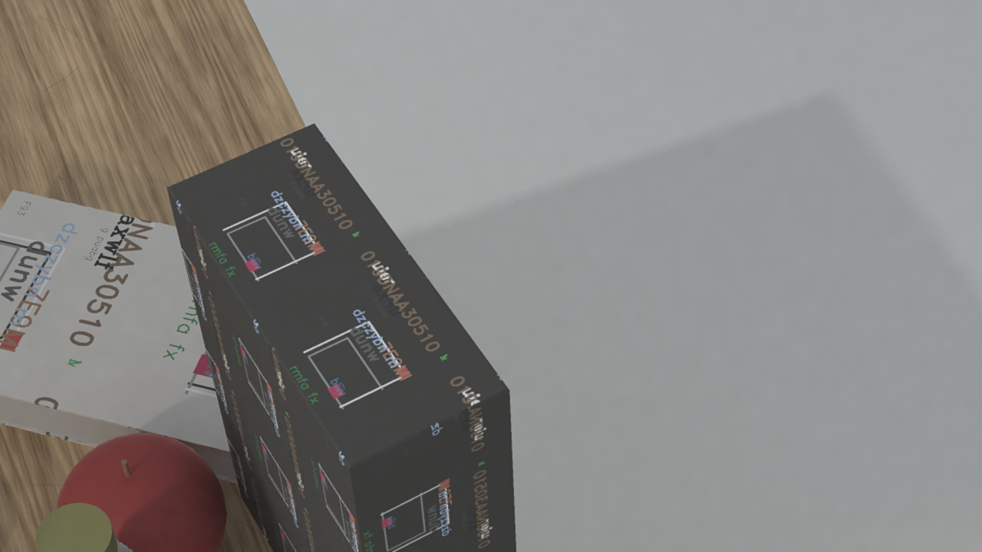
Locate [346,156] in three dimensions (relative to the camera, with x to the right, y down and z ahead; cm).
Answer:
(-16.0, -13.3, 220.8)

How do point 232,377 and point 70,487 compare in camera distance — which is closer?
point 232,377

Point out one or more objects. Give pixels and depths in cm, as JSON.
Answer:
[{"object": "box", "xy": [340, 364], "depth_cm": 71.2}]

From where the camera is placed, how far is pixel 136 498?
0.86 m

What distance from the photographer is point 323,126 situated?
2237 mm

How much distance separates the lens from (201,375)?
0.95 m

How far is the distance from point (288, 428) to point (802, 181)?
1477 mm

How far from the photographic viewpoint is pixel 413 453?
27.52 inches

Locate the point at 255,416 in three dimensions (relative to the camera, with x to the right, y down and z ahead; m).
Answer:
(-0.095, 0.057, 0.808)

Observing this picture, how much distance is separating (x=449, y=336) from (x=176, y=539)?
21.2 centimetres

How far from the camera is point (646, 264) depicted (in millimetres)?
2099

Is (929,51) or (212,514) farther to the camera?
(929,51)

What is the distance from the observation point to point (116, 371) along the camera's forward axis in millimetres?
956

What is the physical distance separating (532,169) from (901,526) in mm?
576

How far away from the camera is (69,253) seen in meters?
1.00

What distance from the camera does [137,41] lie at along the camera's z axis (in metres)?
1.14

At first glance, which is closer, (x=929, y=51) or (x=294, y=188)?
(x=294, y=188)

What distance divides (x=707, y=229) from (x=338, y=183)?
139.1 centimetres
